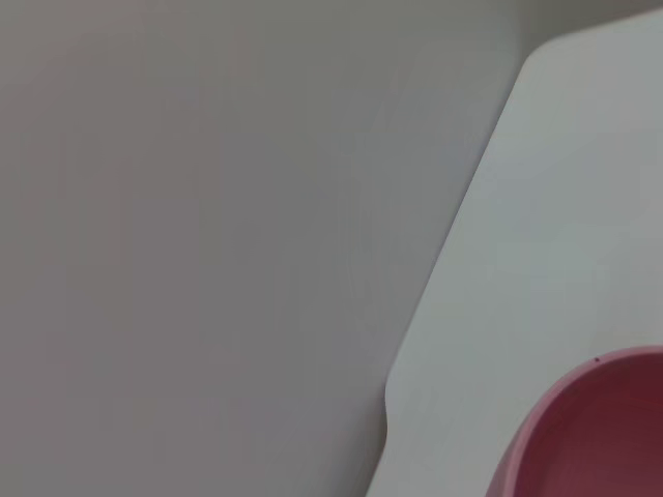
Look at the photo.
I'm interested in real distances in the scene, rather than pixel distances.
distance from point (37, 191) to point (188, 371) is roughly 138 mm
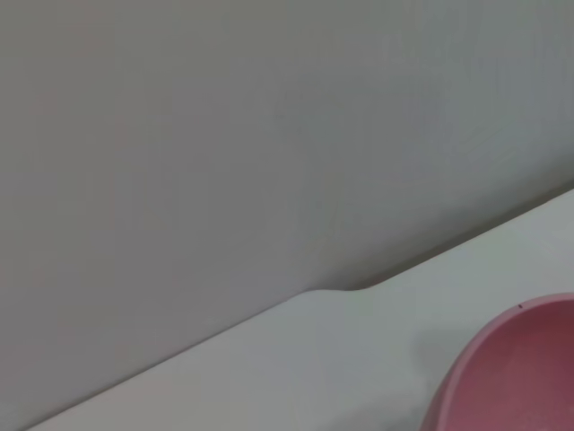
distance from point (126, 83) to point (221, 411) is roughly 267 mm
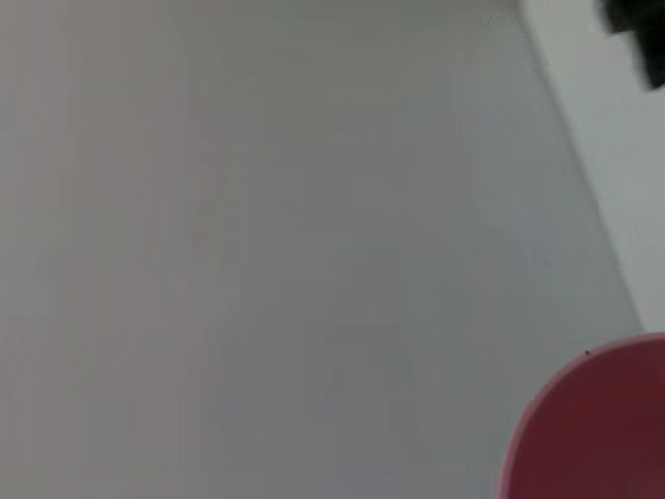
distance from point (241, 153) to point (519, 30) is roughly 355 mm
